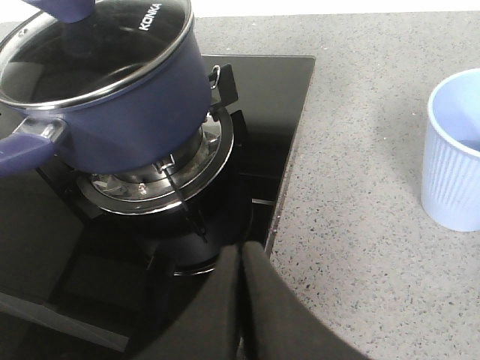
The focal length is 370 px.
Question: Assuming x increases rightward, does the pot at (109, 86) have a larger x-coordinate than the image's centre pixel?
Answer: no

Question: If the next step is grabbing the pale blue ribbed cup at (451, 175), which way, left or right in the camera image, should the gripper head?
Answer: right

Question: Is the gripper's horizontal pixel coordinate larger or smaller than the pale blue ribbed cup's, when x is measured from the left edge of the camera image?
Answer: smaller

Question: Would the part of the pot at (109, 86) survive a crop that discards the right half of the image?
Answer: yes

